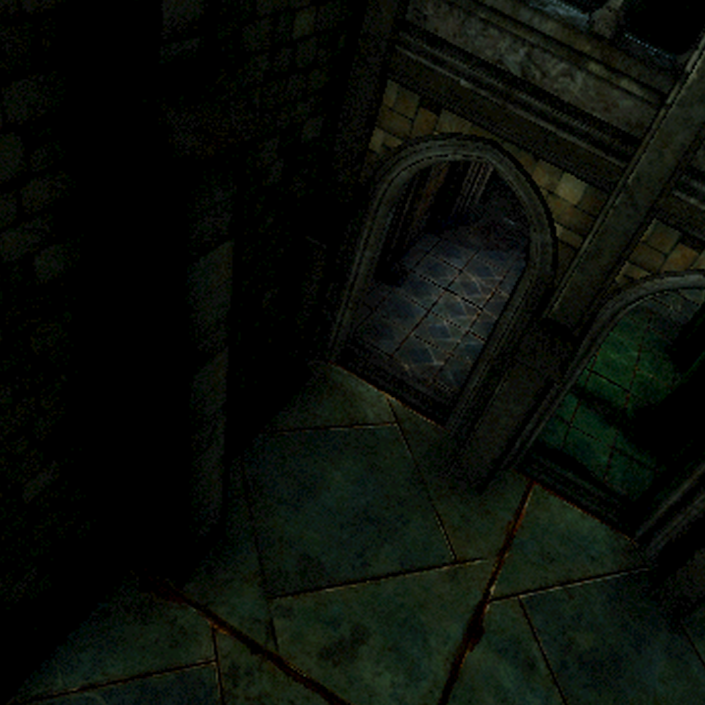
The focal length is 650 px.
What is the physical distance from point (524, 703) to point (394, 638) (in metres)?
1.64

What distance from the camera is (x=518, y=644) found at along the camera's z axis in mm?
7942

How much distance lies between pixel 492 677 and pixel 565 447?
409 centimetres

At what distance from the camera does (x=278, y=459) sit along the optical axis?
9.01m

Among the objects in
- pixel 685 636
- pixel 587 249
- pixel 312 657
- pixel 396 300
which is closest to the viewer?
pixel 587 249

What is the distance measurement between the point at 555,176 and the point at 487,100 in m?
1.10

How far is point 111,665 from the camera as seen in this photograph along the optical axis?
7033mm

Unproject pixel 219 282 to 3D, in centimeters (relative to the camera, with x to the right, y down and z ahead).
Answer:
(-101, -58, 533)

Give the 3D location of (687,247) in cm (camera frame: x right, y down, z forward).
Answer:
(356, -112, 640)

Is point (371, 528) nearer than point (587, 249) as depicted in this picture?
No

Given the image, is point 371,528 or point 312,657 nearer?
point 312,657

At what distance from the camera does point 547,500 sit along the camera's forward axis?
9.49 m

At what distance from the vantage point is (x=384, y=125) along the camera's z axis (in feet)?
24.4

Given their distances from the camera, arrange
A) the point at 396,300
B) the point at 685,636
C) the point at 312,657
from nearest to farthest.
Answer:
the point at 312,657, the point at 685,636, the point at 396,300

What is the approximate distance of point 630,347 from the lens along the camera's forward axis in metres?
12.8

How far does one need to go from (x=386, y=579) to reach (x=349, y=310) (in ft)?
12.2

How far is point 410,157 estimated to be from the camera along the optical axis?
24.9ft

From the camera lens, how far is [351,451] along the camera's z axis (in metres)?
9.35

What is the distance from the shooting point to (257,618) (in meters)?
7.59

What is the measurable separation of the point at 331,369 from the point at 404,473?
6.75ft

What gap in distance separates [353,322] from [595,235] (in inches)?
167

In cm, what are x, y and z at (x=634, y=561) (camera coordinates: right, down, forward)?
(407, 297, 908)
